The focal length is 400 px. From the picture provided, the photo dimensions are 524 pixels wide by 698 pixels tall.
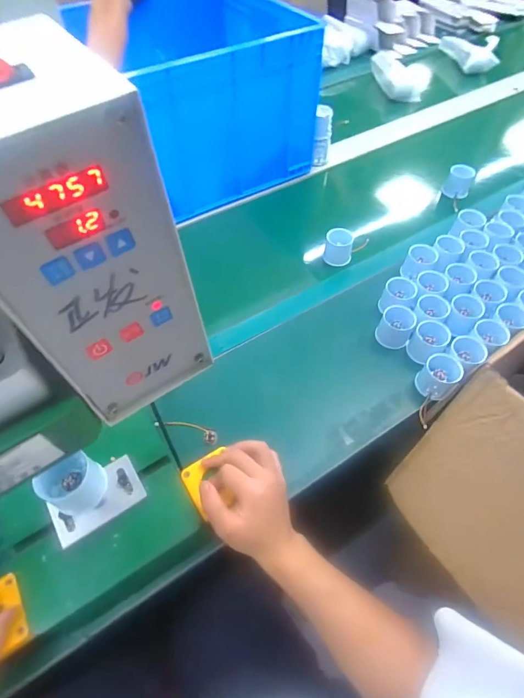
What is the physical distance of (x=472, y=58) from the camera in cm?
134.0

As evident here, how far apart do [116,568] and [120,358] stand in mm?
315

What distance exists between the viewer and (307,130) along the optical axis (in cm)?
89.9

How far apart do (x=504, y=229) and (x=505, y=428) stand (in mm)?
536

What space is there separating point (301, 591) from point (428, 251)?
1.966 ft

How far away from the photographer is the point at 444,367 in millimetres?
596

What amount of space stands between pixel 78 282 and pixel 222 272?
2.208 ft

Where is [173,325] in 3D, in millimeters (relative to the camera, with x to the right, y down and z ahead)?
(-53, -14, 237)

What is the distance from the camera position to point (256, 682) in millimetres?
562

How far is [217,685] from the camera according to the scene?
0.565 meters

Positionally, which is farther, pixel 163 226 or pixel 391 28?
pixel 391 28

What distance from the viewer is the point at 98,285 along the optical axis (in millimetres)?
189

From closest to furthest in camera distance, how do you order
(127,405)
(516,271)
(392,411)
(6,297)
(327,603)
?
(6,297)
(127,405)
(327,603)
(392,411)
(516,271)

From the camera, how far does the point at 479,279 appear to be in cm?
70.3

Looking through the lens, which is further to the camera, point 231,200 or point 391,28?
point 391,28

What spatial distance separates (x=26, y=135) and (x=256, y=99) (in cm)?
79.0

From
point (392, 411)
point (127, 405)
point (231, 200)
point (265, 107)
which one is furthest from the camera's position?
point (231, 200)

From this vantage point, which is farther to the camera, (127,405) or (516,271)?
(516,271)

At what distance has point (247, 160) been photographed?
2.882 feet

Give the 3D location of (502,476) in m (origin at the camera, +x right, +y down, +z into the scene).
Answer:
(0.253, 0.134, 0.419)

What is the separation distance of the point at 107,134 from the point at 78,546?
0.435 metres

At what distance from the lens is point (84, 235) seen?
16.8cm

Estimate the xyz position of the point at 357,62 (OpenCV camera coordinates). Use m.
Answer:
(0.343, -1.028, 1.427)
